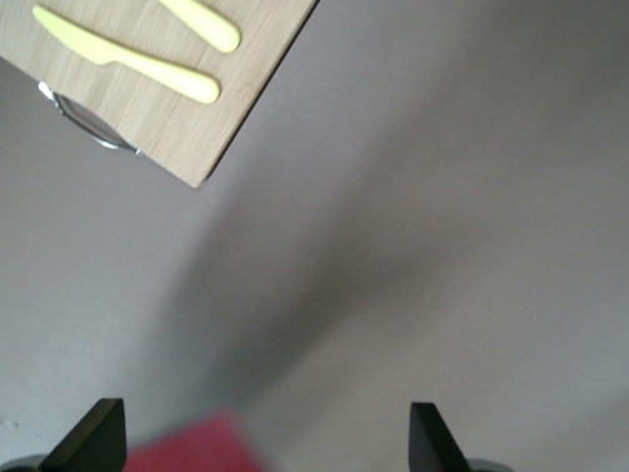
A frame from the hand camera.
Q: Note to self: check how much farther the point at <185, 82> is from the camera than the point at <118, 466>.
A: approximately 261 mm
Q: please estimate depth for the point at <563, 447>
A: approximately 538 mm
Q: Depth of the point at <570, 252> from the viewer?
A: approximately 443 mm
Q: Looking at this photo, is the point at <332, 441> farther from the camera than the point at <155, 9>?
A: yes
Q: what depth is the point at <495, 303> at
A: approximately 476 mm
